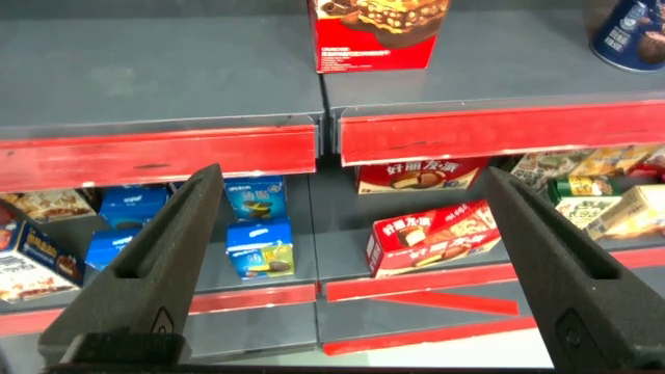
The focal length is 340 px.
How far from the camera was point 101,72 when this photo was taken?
286 millimetres

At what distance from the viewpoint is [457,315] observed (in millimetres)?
1028

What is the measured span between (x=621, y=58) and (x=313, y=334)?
0.913m

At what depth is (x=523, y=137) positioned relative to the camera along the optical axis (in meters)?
0.297

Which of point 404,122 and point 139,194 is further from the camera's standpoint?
point 139,194

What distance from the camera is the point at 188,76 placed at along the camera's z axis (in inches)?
11.33

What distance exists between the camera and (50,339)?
0.205ft

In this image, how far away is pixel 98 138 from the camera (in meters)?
0.251

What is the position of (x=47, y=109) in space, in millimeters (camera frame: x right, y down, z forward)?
(-219, -59, 259)

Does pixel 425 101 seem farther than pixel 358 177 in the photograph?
No

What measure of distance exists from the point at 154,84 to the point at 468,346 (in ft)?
4.010

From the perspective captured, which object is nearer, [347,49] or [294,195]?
[347,49]

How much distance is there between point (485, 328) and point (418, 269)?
1.860 feet

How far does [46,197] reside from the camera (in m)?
0.611

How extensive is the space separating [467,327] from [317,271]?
0.646 meters

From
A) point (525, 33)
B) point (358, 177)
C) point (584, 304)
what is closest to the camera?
point (584, 304)

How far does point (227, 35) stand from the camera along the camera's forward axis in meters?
0.320

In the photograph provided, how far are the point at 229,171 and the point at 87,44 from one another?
185mm

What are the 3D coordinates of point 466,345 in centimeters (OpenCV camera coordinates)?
(45.5, 53.9, 113.9)

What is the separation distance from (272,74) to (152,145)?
11.4 cm

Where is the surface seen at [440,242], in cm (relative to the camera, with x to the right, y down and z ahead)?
(18.5, 9.6, 57.8)

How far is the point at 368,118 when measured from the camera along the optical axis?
273 millimetres

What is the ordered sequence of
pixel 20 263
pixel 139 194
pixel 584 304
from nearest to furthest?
1. pixel 584 304
2. pixel 20 263
3. pixel 139 194
